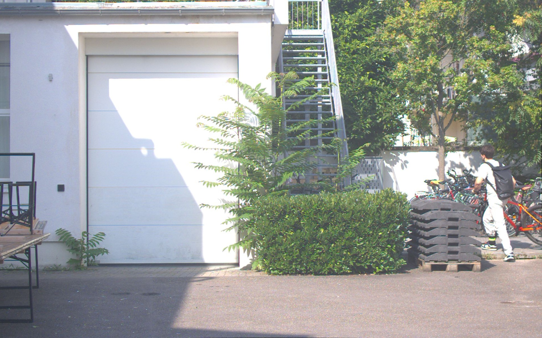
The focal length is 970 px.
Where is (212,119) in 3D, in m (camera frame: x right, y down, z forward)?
(-0.90, -0.73, 15.41)

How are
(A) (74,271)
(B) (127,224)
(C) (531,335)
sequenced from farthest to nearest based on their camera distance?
(B) (127,224) → (A) (74,271) → (C) (531,335)

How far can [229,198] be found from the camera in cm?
1563

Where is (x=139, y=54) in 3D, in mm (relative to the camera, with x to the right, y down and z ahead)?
(-2079, -1771, 15495)

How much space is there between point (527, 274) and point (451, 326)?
4.43 meters

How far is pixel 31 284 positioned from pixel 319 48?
1534cm

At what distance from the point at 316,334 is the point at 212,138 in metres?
7.38

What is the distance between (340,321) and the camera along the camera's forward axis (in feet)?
30.6

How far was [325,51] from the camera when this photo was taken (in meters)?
22.4

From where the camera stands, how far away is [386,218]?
1290 cm

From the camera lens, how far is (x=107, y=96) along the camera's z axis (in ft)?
51.1

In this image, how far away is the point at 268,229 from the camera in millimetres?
12935

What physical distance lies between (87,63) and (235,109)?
2449mm

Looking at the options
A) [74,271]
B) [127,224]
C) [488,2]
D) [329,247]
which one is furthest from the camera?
[488,2]

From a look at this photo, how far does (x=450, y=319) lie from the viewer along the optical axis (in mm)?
9504

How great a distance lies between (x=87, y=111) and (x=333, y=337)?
763cm

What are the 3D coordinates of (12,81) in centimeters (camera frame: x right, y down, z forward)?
(-415, -134, 1561)

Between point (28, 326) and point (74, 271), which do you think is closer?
point (28, 326)

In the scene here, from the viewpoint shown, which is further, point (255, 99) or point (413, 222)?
point (255, 99)

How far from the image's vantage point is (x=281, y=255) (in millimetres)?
12914

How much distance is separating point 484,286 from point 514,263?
265cm

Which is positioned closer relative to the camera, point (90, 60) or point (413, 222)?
point (413, 222)

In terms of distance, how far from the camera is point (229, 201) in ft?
51.2
